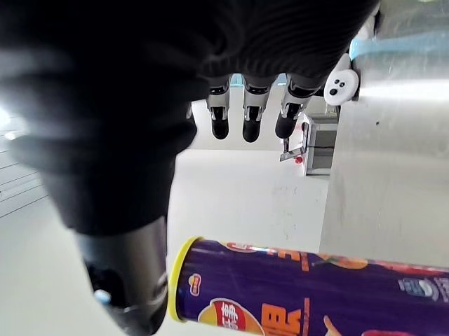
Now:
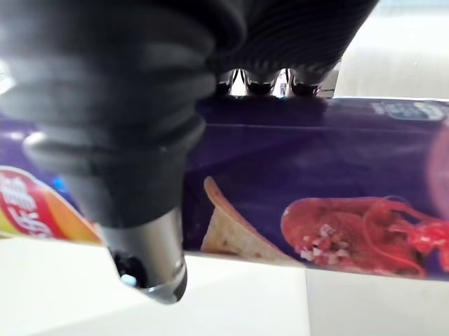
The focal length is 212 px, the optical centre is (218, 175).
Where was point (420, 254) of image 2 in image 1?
out of view
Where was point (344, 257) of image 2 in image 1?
out of view
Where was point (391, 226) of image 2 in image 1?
out of view
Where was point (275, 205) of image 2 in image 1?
out of view
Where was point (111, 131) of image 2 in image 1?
on the gripper
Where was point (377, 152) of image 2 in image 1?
out of view
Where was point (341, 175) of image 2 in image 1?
out of view
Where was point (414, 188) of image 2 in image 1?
out of view
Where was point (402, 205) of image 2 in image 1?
out of view
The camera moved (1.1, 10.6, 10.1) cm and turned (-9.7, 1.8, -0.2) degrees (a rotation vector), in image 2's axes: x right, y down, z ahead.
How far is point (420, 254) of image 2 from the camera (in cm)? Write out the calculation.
Same point in image 1: out of view, so can't triangulate
Depth by eye ~ 7.5 cm
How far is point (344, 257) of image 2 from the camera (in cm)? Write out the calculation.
Same point in image 1: out of view, so can't triangulate
Depth by eye ~ 8.0 cm
